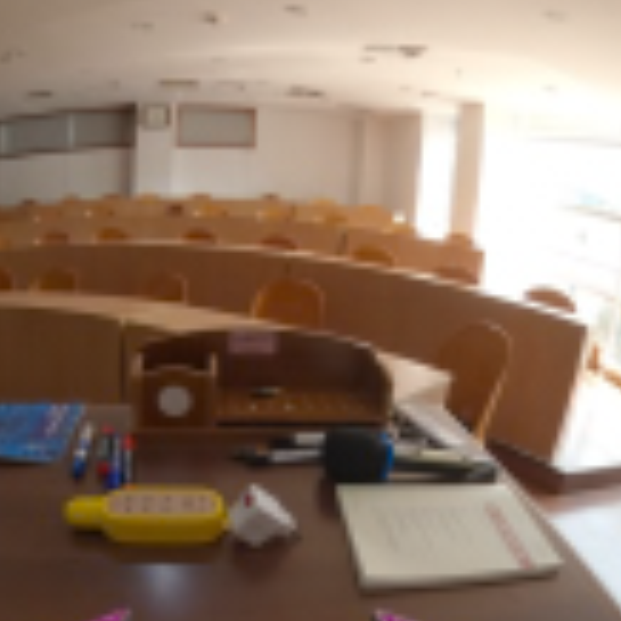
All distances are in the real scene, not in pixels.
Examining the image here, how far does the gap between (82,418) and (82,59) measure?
412.3cm

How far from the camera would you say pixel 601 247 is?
4.411 meters

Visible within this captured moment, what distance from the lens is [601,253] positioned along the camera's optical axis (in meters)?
4.416

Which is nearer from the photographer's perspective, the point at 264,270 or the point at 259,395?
the point at 259,395

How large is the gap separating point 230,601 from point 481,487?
0.400 meters

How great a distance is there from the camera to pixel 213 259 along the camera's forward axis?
3.197m

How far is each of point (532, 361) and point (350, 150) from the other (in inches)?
220.54

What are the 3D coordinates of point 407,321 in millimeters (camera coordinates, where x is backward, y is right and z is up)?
(-2754, 538, -47)

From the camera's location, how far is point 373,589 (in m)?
0.445

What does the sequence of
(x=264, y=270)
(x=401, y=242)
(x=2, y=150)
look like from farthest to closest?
(x=2, y=150) > (x=401, y=242) > (x=264, y=270)

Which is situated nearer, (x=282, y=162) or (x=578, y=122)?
(x=578, y=122)

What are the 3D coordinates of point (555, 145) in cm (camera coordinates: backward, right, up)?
(-482.8, 270.6, 198.6)

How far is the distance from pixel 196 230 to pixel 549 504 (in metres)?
3.191

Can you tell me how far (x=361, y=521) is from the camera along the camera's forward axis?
548mm

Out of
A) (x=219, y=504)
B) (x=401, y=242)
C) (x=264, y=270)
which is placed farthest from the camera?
(x=401, y=242)

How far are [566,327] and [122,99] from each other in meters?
6.113

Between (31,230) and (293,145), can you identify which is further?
(293,145)

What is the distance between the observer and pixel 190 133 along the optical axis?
683.6 centimetres

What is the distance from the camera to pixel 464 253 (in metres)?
3.992

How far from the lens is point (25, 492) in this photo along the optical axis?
53.0cm

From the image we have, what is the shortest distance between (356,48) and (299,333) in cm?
354.8

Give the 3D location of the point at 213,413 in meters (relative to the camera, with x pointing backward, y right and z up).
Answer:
(-0.725, -0.144, -0.151)

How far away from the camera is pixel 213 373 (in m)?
0.722
